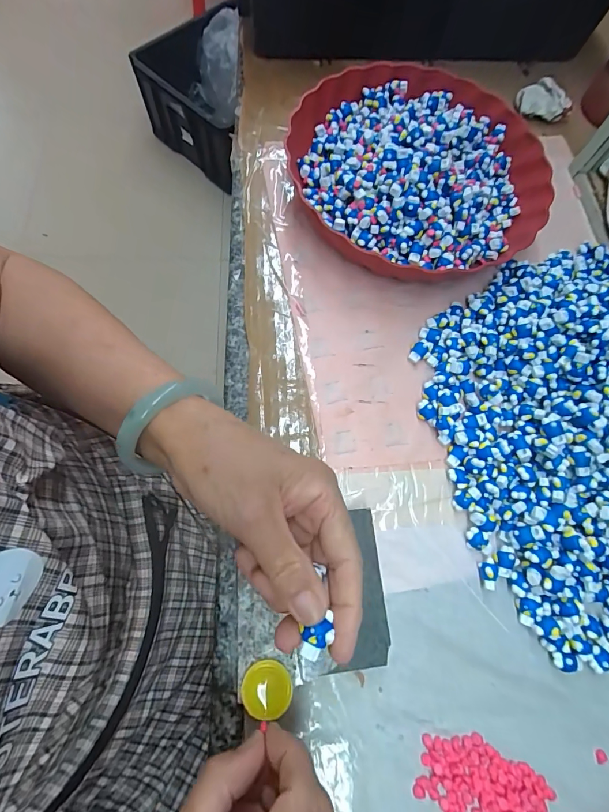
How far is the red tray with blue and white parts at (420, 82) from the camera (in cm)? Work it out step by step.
Edges: (288, 170), (551, 170)
Actual size ≈ 25.1 cm
Size in the image = 551 - 288 = 263 px
Focal length ≈ 380 px
Depth = focal length * actual size / size in the image = 380 * 25.1 / 263 = 36.3 cm
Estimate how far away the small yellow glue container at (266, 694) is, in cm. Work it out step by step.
Edges: (266, 658), (266, 722)
Actual size ≈ 3.7 cm
Size in the image = 722 - 658 = 64 px
Depth = focal length * actual size / size in the image = 380 * 3.7 / 64 = 22.0 cm
